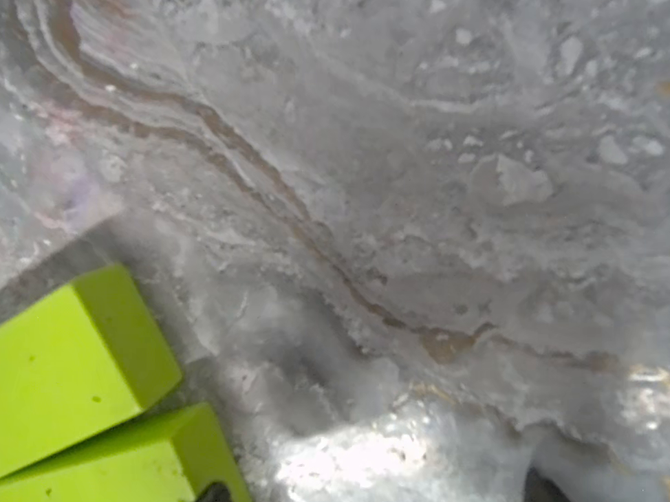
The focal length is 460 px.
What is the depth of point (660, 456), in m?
0.091
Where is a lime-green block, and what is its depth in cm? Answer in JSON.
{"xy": [76, 365], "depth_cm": 9.8}
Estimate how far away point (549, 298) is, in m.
0.089
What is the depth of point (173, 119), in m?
0.098
